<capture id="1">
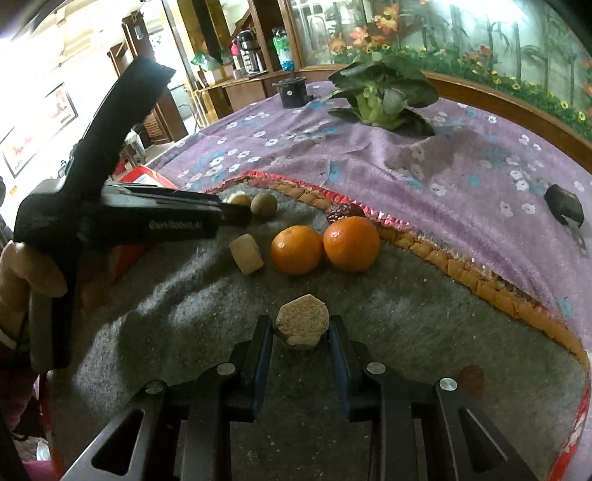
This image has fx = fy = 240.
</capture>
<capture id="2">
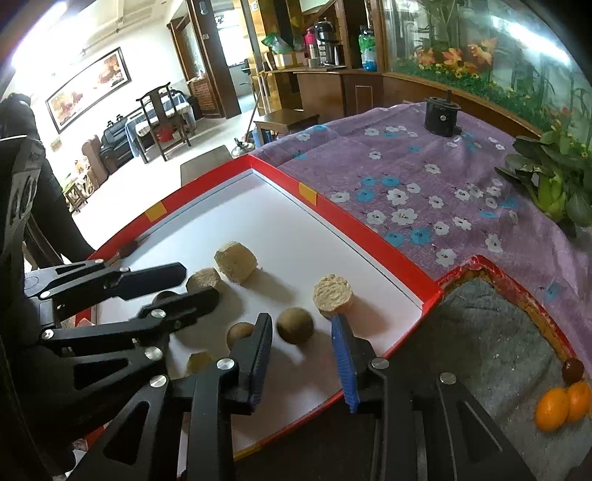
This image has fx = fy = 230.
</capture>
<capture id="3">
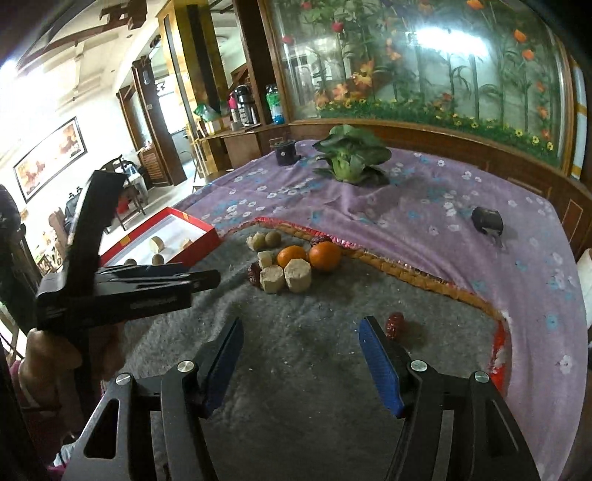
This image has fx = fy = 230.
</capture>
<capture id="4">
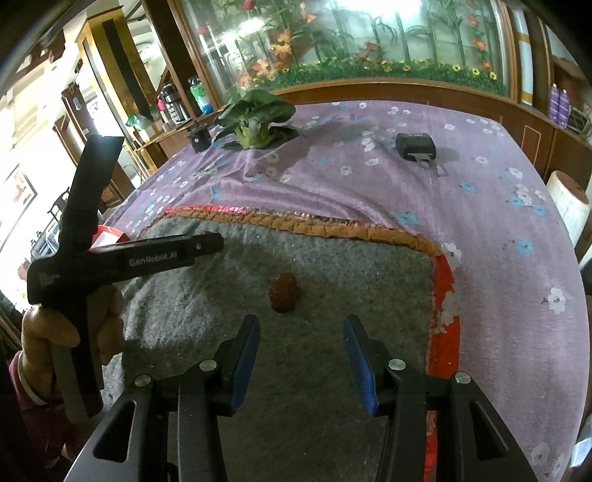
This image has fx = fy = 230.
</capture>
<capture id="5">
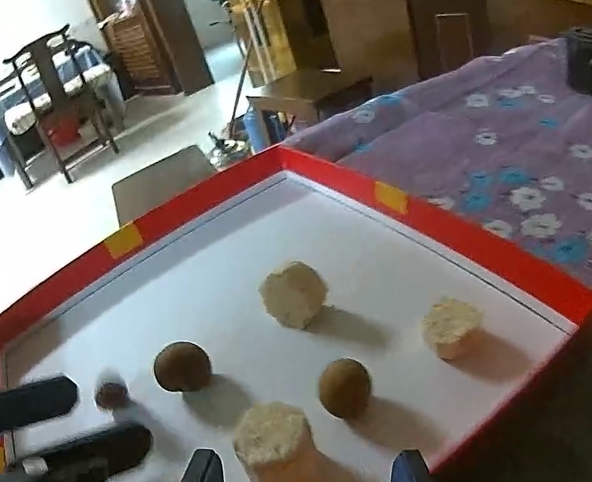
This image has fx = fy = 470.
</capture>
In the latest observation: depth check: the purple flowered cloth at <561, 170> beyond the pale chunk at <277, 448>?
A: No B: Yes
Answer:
B: Yes
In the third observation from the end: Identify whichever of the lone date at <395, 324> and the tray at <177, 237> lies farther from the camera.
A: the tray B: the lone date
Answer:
A: the tray
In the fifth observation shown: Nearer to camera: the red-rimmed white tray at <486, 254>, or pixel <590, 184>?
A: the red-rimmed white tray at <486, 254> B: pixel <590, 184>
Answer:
A: the red-rimmed white tray at <486, 254>
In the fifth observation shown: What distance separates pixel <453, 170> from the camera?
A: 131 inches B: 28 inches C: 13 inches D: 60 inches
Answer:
C: 13 inches
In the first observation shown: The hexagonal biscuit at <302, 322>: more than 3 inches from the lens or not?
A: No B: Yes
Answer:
B: Yes
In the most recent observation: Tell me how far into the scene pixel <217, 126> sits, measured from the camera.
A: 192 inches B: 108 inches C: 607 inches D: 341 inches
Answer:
B: 108 inches
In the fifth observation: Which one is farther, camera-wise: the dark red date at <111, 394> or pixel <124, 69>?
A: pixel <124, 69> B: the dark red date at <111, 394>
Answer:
A: pixel <124, 69>
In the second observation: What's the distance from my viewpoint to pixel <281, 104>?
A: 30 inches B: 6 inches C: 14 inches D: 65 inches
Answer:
D: 65 inches
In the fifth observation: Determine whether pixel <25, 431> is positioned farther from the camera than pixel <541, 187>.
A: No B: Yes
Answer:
A: No
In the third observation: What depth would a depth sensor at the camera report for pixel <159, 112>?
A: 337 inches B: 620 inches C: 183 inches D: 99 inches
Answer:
D: 99 inches
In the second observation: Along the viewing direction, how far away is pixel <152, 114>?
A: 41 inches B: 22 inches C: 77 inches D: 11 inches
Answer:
C: 77 inches
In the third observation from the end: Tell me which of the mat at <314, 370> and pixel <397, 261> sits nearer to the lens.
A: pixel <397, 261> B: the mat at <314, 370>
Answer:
B: the mat at <314, 370>
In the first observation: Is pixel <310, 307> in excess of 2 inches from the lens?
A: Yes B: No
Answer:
A: Yes
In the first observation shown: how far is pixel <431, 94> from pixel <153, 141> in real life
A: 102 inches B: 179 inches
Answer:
B: 179 inches
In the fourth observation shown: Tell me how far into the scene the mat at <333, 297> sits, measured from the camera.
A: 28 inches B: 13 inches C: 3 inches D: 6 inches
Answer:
D: 6 inches
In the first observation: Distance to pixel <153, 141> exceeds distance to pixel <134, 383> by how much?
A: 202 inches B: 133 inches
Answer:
B: 133 inches
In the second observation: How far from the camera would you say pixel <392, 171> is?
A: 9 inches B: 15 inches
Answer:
A: 9 inches
